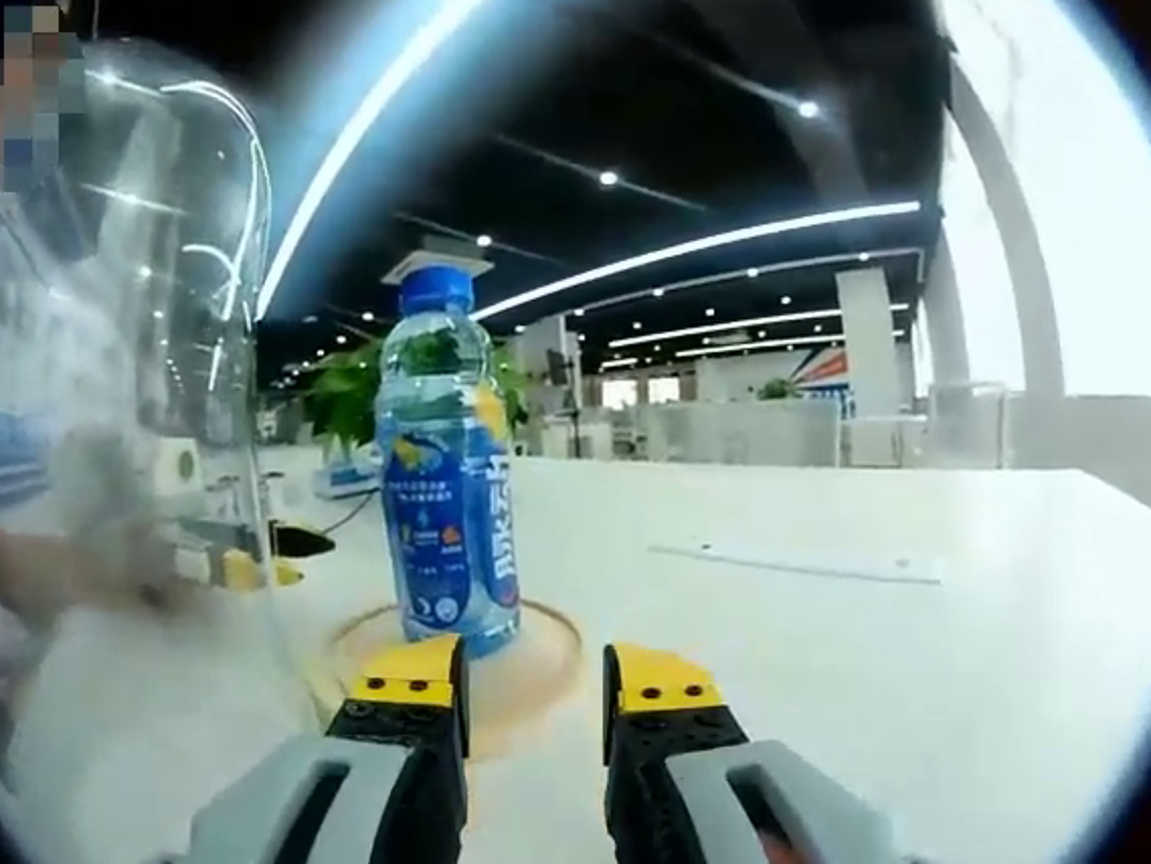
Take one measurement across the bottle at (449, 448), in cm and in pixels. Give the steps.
Physical size ≈ 6.4 cm
Endpoints: (382, 453), (509, 445)
Apparent size = √((509 - 382)² + (453 - 445)²) = 127 px
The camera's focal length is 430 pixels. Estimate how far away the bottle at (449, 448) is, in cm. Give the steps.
Distance = focal length × physical size / apparent size = 430 × 6.4 / 127 = 21.7 cm
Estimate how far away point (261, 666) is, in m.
0.20
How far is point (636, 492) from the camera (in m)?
0.72
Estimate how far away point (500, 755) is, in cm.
13.7
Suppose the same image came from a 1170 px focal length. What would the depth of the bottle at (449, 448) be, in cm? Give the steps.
Distance = focal length × physical size / apparent size = 1170 × 6.4 / 127 = 59.0 cm
